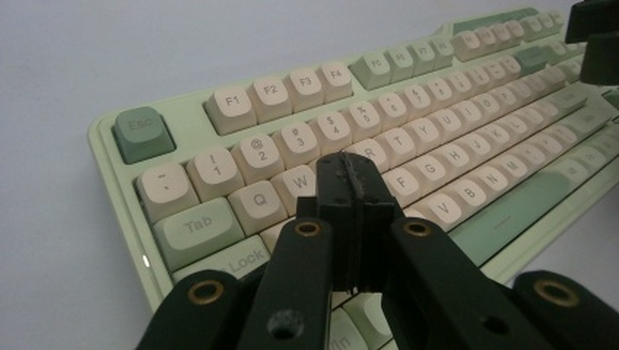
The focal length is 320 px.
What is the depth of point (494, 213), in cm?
14.5
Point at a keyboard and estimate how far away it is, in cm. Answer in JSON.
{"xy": [463, 105], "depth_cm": 17.9}
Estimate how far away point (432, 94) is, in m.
0.175
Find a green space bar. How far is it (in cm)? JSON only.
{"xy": [483, 234], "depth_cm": 13.7}
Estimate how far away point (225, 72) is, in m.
0.202
